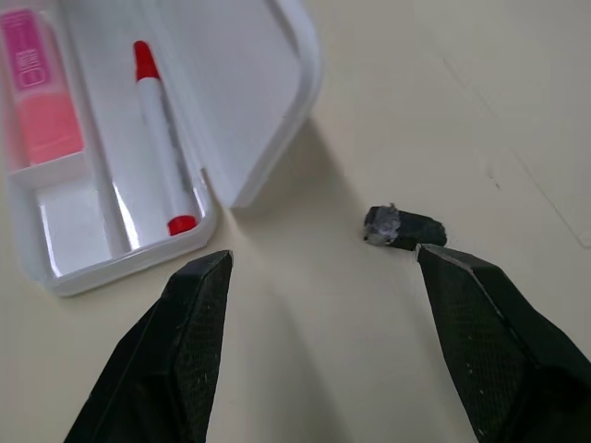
<question>Estimate how far from the lens point (193,103) is.</question>
<answer>199 mm</answer>
<question>Work out how far point (152,171) is from the camera's viewpoint.</question>
<answer>191 mm</answer>
<question>What's the camera depth reading for point (212,281)?</question>
<answer>82 mm</answer>
<question>distance from camera to point (497,370)?</question>
<answer>65 mm</answer>
<question>What's farther from the viewpoint: point (27,21) or point (524,329)?</question>
<answer>point (27,21)</answer>
